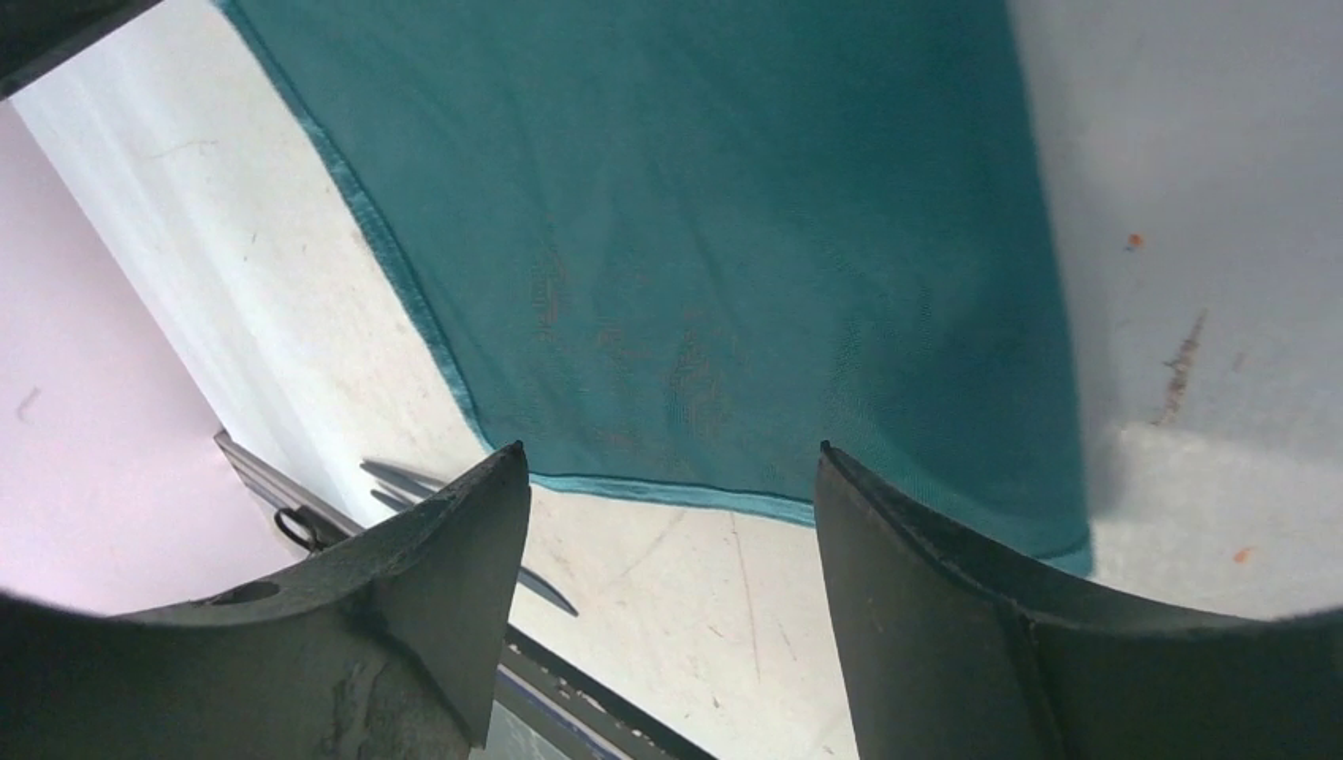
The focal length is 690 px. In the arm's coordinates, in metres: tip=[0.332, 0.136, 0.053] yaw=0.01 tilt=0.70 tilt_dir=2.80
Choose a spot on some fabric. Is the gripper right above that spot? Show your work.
Fabric: at (697, 205)
Where the gripper would land: (773, 366)
Error right in the picture: about -0.024 m
Error up in the picture: about 0.038 m
Picture right, in the arm's axes = (cos(yaw), sin(yaw)) = (cos(0.01), sin(0.01)) = (1.000, 0.010)
Picture up, in the arm's axes = (-sin(yaw), cos(yaw)) = (-0.010, 1.000)
Move = error right * picture right + error up * picture up = -0.024 * (1.000, 0.010) + 0.038 * (-0.010, 1.000) = (-0.024, 0.038) m
Goal = tip + move = (0.332, 0.136) + (-0.024, 0.038) = (0.308, 0.174) m
Distance to move = sqrt((-0.024)^2 + 0.038^2) = 0.045 m
Lined up (within 0.02 m)? 0.045 >= 0.02, so no
